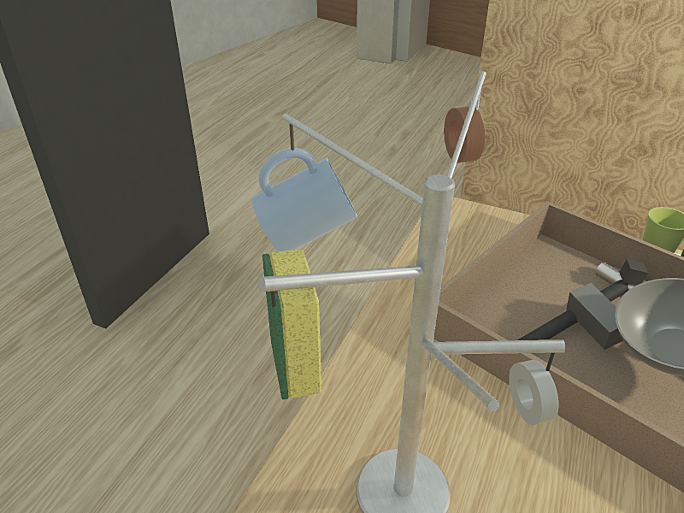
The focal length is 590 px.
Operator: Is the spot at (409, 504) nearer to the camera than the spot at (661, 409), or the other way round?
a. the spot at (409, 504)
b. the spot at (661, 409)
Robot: a. the spot at (409, 504)
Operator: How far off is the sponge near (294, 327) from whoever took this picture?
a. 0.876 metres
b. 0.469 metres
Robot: b. 0.469 metres
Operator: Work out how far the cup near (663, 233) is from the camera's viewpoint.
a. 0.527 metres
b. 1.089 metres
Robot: b. 1.089 metres
